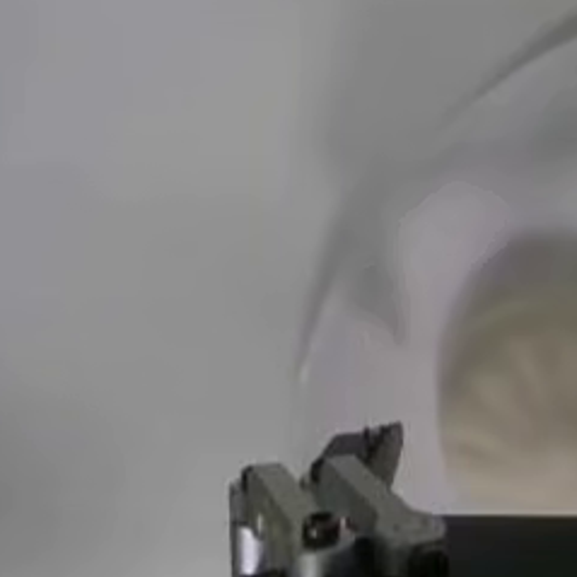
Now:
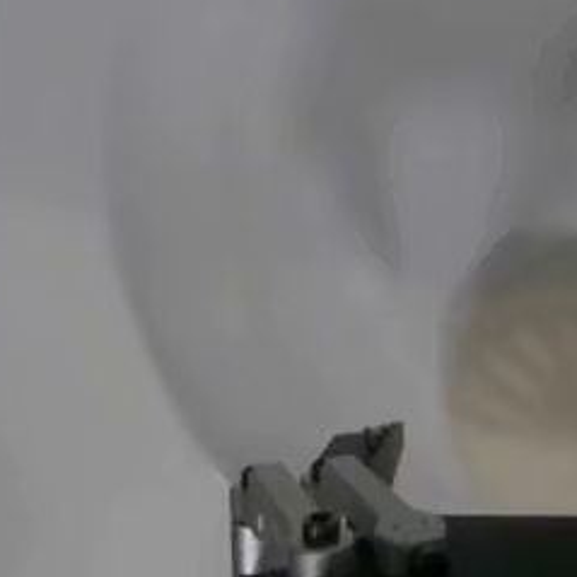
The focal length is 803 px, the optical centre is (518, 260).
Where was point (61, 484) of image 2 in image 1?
out of view
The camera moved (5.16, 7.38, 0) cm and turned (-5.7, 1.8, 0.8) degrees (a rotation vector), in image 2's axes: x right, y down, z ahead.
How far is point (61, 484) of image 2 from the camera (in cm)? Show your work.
Same point in image 1: out of view, so can't triangulate
Depth ≈ 28.3 cm
